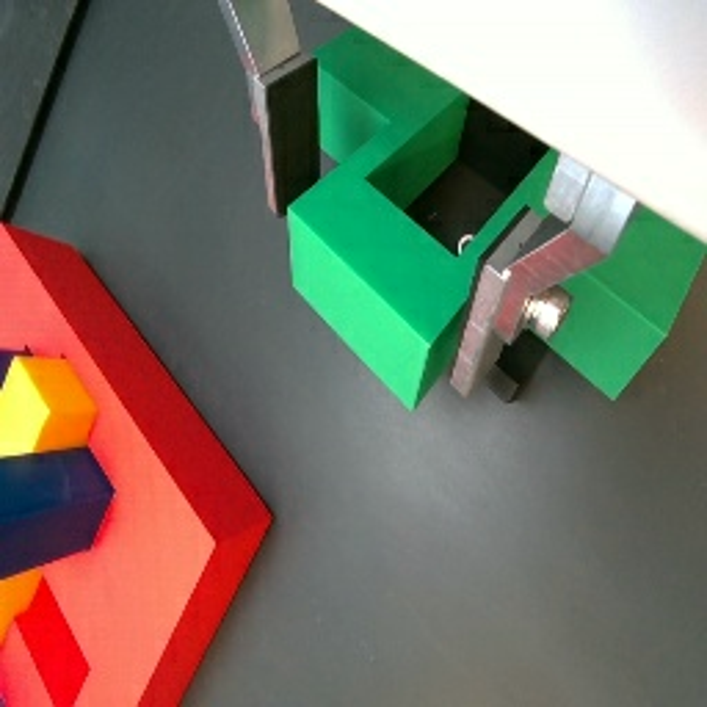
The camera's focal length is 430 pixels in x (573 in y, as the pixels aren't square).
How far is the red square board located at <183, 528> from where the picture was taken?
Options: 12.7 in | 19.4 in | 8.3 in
8.3 in
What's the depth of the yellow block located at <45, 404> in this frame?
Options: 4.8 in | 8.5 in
8.5 in
